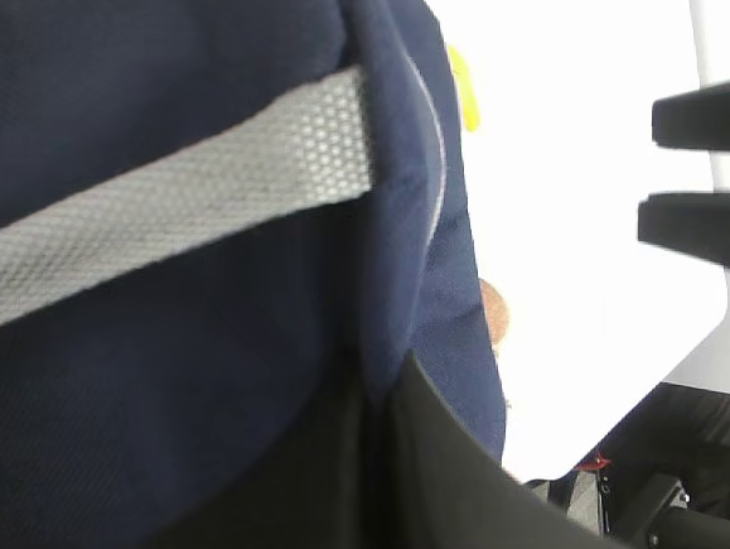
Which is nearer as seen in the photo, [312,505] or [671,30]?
[312,505]

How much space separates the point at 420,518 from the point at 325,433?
0.023m

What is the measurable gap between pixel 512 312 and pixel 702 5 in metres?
0.450

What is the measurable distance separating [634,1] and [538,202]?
0.257 meters

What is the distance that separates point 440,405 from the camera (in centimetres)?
9.6

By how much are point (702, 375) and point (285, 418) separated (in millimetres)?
860

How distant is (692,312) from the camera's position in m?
0.700

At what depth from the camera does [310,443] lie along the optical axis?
0.271 ft

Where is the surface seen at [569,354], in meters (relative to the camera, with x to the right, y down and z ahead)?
(0.178, 0.069, 0.545)

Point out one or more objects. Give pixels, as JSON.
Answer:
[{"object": "grey handle strap", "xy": [175, 202]}]

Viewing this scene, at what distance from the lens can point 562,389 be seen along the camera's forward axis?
53.8 cm

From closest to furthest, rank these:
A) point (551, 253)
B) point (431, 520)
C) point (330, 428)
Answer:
1. point (431, 520)
2. point (330, 428)
3. point (551, 253)

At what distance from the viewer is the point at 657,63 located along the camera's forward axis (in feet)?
2.095

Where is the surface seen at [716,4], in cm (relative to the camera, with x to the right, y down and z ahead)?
(38.1, -29.2, 66.8)

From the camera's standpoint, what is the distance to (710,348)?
32.14 inches

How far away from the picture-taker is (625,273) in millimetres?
605

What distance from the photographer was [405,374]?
0.106m

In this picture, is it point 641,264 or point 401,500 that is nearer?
point 401,500
